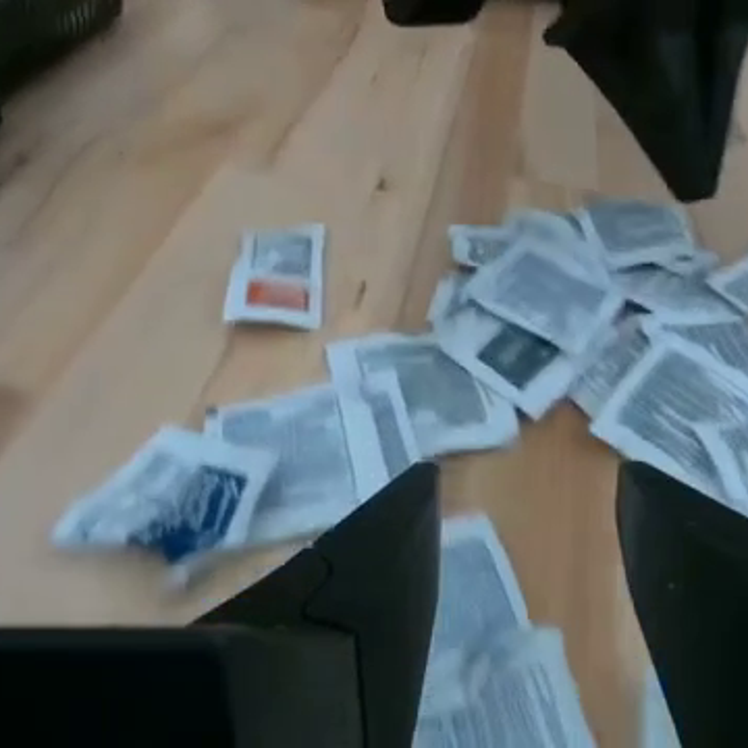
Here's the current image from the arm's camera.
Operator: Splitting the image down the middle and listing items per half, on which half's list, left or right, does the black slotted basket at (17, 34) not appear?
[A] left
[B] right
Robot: B
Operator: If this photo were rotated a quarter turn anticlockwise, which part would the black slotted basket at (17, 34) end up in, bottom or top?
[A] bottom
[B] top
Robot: A
